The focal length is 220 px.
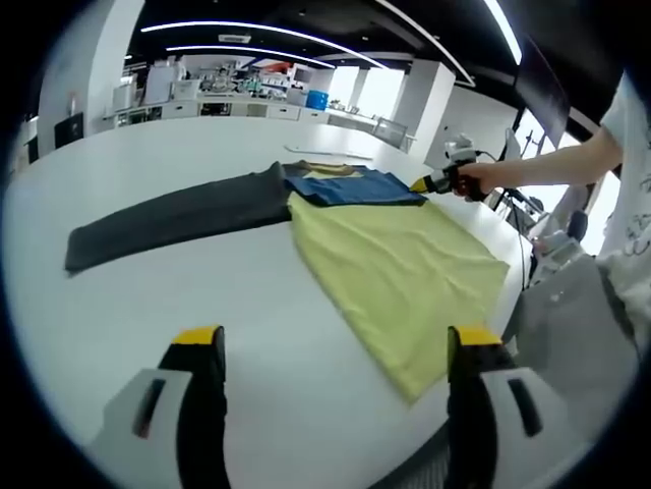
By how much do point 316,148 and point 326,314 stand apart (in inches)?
21.19

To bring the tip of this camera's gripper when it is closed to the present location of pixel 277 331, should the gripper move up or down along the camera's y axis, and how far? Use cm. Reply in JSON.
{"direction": "down", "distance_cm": 2.1}

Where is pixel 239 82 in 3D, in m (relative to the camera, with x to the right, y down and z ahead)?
(-2.593, -4.271, 4.300)

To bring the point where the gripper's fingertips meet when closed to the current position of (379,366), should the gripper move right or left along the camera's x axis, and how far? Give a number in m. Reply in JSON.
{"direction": "right", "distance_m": 0.039}

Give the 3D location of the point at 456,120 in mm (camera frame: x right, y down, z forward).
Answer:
(2972, -2859, 4040)

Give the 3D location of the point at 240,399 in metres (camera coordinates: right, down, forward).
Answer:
(-0.060, 0.104, 0.099)

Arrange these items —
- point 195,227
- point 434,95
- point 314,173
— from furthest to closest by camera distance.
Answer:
point 434,95, point 314,173, point 195,227

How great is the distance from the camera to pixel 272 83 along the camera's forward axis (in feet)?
15.529

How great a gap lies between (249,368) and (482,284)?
325 millimetres

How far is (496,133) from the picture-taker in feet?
11.038

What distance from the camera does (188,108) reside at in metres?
1.490

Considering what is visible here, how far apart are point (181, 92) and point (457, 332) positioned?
2547 mm

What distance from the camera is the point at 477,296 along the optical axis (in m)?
0.244

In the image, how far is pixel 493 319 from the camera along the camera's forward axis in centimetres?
21.5

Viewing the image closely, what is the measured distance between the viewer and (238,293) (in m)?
0.166

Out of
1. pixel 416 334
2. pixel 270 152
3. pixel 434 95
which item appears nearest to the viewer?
pixel 416 334

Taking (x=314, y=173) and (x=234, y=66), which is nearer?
(x=314, y=173)

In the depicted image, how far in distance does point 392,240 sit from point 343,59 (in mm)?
7740

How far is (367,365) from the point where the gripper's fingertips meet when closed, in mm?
60

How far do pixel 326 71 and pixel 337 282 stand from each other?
7870 millimetres

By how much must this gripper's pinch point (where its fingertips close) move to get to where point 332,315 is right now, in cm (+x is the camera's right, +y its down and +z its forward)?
(0.1, 1.6, 5.2)

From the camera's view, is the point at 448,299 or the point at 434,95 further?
the point at 434,95

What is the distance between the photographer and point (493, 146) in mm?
3508

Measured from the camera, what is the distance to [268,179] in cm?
33.7

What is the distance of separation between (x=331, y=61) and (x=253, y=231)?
803.4 cm

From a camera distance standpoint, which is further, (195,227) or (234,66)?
(234,66)

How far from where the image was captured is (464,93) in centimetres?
363.1
